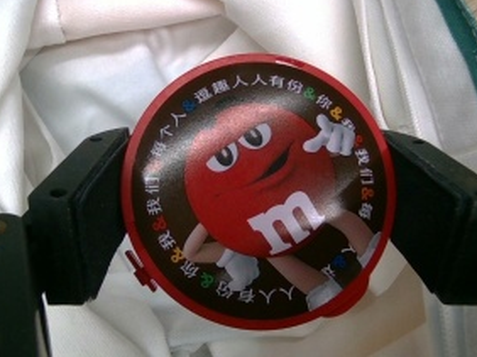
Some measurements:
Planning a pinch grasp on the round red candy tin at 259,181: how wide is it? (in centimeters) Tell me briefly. To grasp the round red candy tin at 259,181, the gripper must open about 6.1 cm.
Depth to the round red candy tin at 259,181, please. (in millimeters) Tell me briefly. The round red candy tin at 259,181 lies at roughly 81 mm from the camera.
